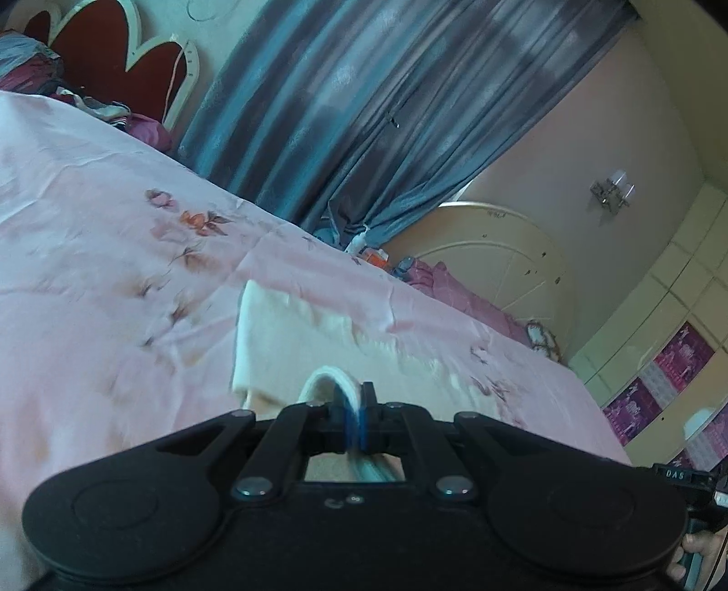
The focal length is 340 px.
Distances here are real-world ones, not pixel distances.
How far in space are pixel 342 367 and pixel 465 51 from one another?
1645mm

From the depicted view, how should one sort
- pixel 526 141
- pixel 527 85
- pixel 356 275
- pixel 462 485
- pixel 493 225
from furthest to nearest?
1. pixel 493 225
2. pixel 526 141
3. pixel 527 85
4. pixel 356 275
5. pixel 462 485

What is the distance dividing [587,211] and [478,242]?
34.13 inches

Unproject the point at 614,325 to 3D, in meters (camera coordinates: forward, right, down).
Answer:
(2.343, 2.261, 0.148)

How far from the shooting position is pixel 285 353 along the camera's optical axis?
32.8 cm

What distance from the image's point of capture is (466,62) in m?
1.256

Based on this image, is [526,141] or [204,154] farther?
[526,141]

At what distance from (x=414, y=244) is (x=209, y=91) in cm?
132.1

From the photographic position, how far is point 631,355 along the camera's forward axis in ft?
6.890

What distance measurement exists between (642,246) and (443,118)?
6.457 ft

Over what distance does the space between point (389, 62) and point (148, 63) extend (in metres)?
1.152

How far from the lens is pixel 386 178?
158.8cm

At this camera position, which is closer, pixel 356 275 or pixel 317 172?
pixel 356 275

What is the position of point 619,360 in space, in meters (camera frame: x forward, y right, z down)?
(2.200, 2.214, 0.437)

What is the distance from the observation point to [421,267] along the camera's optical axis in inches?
72.48

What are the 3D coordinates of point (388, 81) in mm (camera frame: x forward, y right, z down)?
(1269, 145, -1018)

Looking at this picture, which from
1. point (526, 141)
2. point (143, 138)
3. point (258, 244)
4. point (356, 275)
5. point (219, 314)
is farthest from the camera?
point (526, 141)

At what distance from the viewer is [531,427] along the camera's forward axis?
1.809 ft

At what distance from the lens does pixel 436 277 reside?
1856mm

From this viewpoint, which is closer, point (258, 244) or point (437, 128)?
point (258, 244)

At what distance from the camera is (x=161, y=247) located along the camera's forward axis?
323mm

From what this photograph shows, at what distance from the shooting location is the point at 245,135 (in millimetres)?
1348

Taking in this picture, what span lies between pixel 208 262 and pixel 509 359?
668 millimetres
